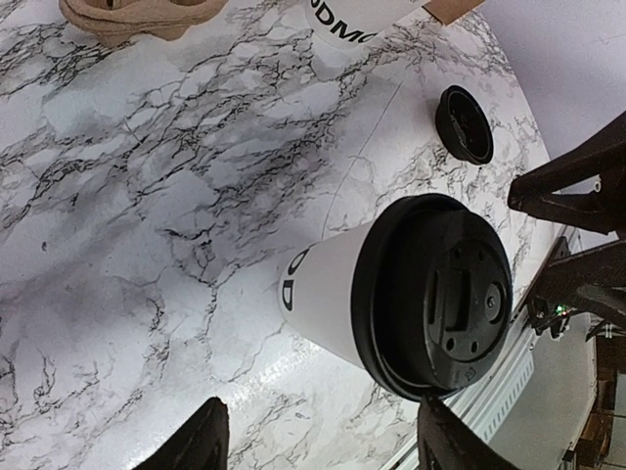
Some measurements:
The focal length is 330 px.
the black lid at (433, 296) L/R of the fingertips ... right
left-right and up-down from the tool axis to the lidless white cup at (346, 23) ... right by 0.02m, up by 0.15m
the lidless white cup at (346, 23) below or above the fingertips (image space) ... above
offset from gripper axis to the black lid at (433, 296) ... right by 0.04m, up by 0.03m
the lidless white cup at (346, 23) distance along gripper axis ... 0.21m
